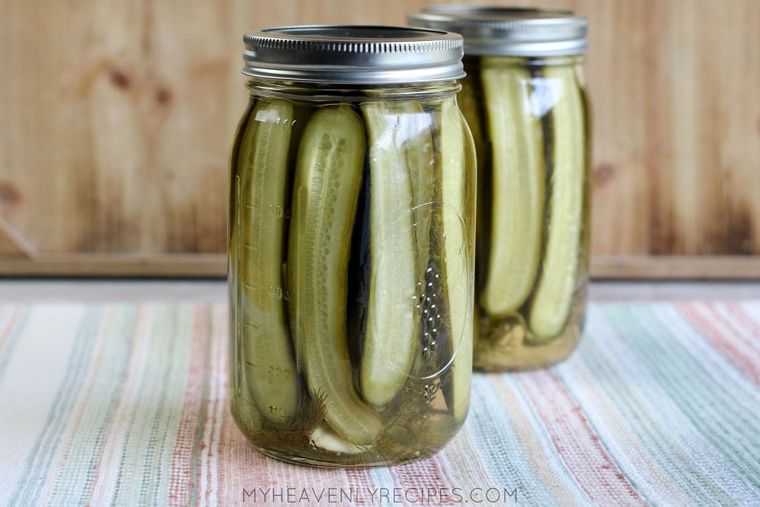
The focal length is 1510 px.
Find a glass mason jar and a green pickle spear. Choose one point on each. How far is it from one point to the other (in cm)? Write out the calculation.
Glass mason jar: at (350, 245), depth ≈ 59.7 cm
Green pickle spear: at (328, 264), depth ≈ 59.7 cm
Gap across the image ≈ 1.2 cm
Depth gap = 59.7 - 59.7 = 0.0 cm
Distance = √(gap across the image² + depth gap²) = √(1.2² + 0.0²) = 1.2 cm
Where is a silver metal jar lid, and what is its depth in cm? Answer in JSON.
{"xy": [353, 54], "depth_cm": 58.2}
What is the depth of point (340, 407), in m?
0.61
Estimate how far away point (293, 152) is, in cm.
59.6
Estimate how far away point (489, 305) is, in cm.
72.9
